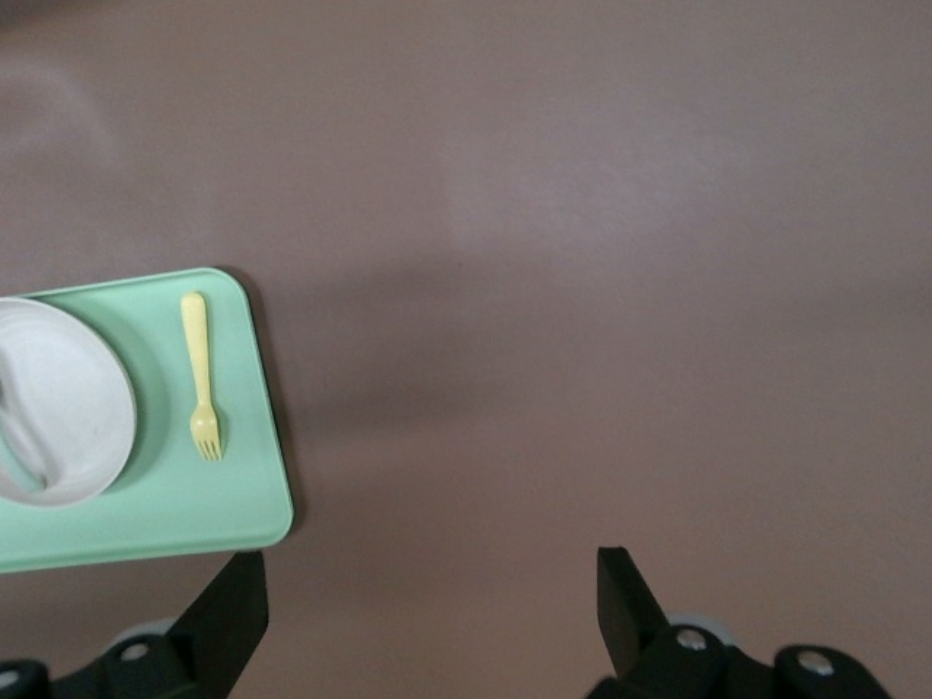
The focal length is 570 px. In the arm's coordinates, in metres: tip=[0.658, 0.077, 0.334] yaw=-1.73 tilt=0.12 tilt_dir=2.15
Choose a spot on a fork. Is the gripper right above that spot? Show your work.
Fork: pixel (206, 433)
Where the gripper would land: (486, 346)
Offset right in the image ≈ -0.260 m
Offset up in the image ≈ -0.082 m
Image right, in the arm's axes = (cos(yaw), sin(yaw)) = (cos(-1.73), sin(-1.73)) = (-0.159, -0.987)
Image up, in the arm's axes = (-sin(yaw), cos(yaw)) = (0.987, -0.159)
Move = offset right · image right + offset up · image up = -0.260 · (-0.159, -0.987) + (-0.082) · (0.987, -0.159) = (-0.040, 0.270) m
Target = tip + move = (0.658, 0.077) + (-0.040, 0.270) = (0.618, 0.347) m
Distance to move = √((-0.040)² + 0.270²) = 0.273 m
Lined up (within 0.02 m)? 0.273 ≥ 0.02, so no
